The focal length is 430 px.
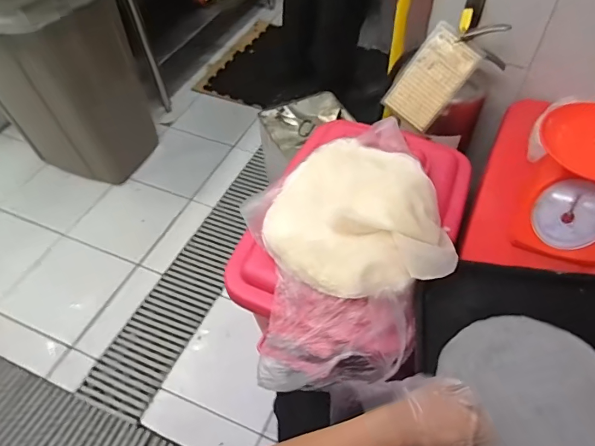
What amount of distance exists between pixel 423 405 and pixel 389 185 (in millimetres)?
331

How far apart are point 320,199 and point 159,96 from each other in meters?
1.31

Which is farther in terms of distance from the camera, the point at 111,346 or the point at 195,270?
the point at 195,270

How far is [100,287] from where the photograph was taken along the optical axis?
51.43 inches

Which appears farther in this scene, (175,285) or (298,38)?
(298,38)

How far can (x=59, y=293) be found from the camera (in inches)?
49.97

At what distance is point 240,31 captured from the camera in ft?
7.08

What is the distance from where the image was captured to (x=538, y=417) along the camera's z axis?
1.570 feet

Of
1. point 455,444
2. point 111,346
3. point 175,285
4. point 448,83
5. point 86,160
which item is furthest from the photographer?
point 86,160

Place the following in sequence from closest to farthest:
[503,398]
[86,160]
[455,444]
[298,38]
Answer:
[455,444] → [503,398] → [86,160] → [298,38]

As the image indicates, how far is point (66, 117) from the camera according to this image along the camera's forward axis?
4.442ft

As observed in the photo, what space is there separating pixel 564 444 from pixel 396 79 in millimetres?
684

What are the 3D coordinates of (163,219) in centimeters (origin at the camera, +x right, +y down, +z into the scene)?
(-44.4, -0.2, 146.1)

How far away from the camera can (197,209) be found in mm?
1484

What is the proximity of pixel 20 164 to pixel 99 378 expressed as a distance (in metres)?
1.07

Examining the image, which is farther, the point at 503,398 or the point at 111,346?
the point at 111,346

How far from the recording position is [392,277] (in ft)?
1.85

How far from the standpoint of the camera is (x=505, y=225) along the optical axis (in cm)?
67.2

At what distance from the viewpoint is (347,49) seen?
1.56 meters

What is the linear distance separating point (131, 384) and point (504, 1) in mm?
1208

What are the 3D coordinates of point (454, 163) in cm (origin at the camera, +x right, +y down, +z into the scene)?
(28.5, -10.4, 76.3)

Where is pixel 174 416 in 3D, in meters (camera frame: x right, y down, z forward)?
(-0.308, 0.491, 1.055)

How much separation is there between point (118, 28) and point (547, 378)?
4.721 ft
